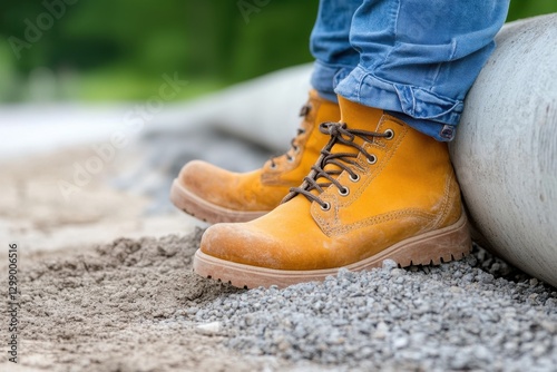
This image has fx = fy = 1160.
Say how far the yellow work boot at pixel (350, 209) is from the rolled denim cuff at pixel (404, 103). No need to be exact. 13 cm
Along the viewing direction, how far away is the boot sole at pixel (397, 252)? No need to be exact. 124 cm
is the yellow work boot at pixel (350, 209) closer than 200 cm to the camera yes
